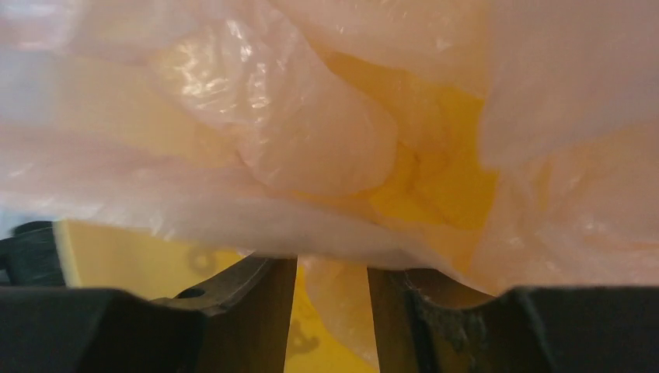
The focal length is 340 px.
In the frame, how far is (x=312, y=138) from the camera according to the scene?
0.165 meters

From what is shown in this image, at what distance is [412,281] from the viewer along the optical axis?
81mm

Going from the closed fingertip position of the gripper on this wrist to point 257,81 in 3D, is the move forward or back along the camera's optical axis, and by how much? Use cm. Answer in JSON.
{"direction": "forward", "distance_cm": 2.2}

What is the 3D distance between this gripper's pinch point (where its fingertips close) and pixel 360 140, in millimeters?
47

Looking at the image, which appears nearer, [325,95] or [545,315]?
[545,315]

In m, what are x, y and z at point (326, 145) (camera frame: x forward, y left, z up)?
(0.164, 0.003, 0.022)

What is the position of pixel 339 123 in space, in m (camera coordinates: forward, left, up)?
(0.163, -0.003, 0.032)

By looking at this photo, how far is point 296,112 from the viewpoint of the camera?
165mm

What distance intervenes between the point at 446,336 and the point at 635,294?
23mm

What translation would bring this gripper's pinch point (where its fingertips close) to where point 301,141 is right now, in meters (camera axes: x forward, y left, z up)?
(0.016, 0.015, 0.043)

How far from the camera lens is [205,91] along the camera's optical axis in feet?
0.585

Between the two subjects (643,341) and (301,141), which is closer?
(643,341)

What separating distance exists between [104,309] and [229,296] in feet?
0.134

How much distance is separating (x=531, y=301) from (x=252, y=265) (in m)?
0.078

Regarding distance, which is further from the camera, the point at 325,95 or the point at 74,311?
the point at 325,95

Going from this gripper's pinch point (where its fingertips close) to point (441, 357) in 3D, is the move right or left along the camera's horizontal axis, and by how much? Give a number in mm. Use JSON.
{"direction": "right", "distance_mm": 19}

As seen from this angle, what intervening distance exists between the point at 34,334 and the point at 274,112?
14.7cm

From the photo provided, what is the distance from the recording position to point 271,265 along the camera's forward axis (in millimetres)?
97

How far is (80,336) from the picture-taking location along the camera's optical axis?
3.1 cm

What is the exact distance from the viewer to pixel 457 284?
0.083 m

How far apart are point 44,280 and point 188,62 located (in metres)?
0.309

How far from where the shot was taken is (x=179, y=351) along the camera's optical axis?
0.150ft

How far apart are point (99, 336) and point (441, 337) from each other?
43 millimetres

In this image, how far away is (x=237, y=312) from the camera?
0.198ft

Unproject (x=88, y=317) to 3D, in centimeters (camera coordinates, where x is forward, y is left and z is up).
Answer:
(3.2, 2.4, -1.2)
